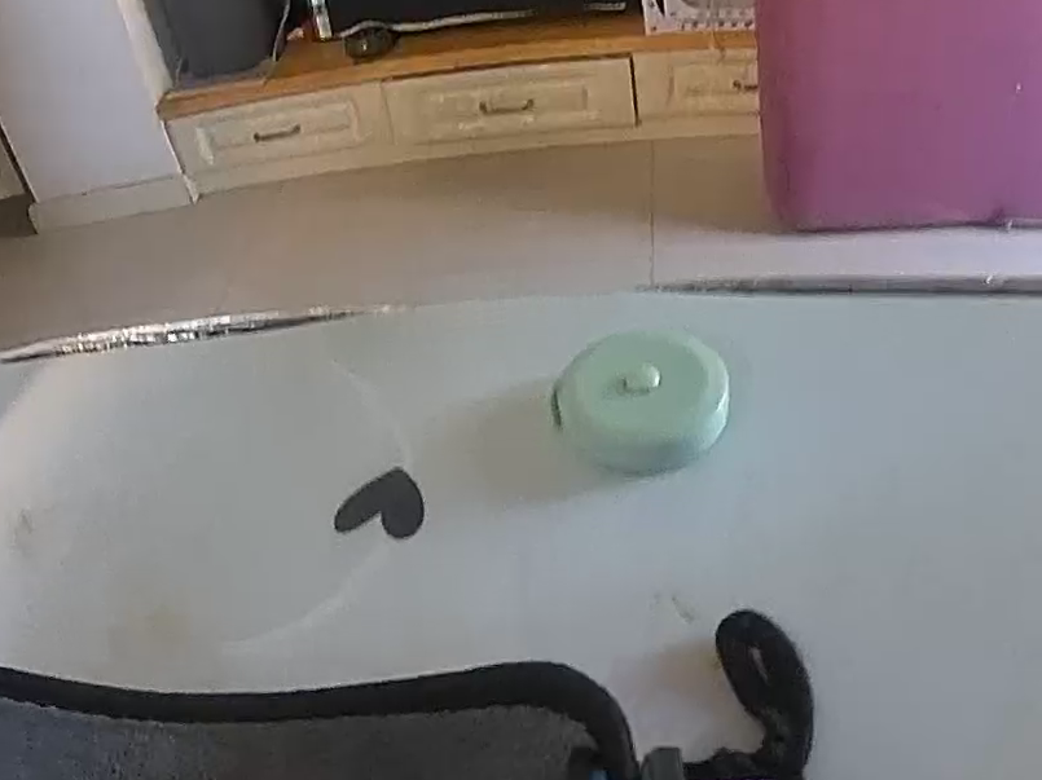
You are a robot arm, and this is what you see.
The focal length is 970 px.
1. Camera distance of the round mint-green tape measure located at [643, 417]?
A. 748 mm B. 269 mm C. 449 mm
B
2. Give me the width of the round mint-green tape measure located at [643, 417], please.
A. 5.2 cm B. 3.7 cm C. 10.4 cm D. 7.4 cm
A
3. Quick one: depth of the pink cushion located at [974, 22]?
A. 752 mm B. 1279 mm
B
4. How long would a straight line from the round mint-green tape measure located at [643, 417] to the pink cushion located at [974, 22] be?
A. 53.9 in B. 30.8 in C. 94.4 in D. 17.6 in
A
